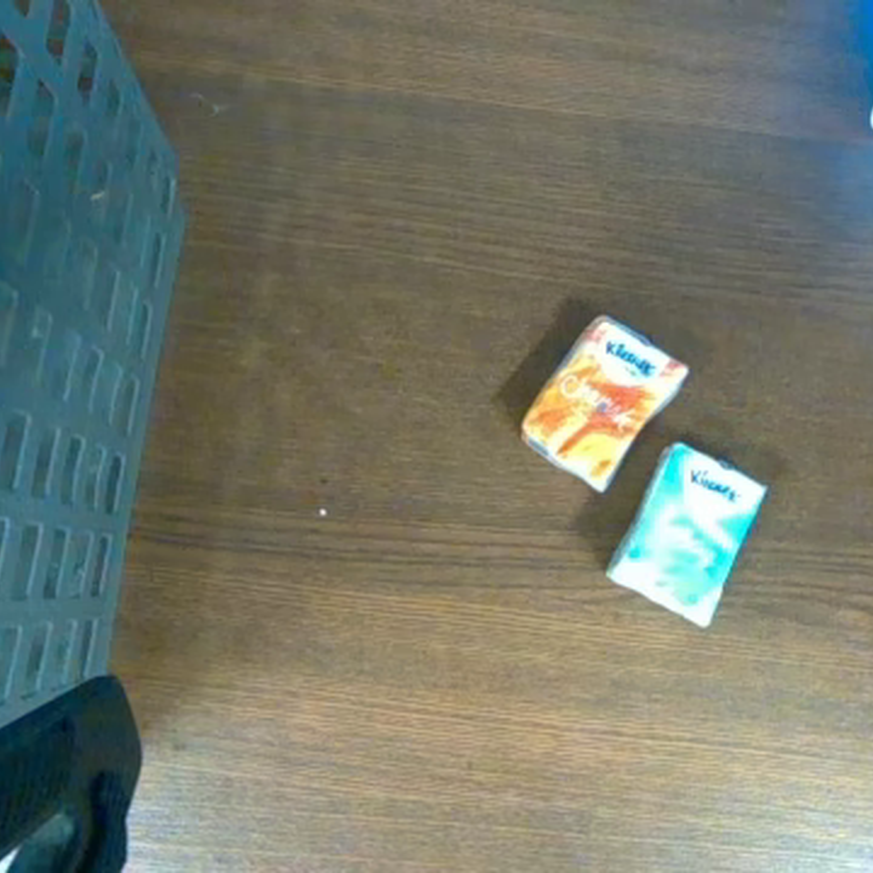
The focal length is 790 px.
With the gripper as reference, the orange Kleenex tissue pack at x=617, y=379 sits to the right.
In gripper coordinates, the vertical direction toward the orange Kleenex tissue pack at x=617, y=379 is down.
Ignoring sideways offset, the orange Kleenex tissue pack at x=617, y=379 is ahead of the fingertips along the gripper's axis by 0.301 m.
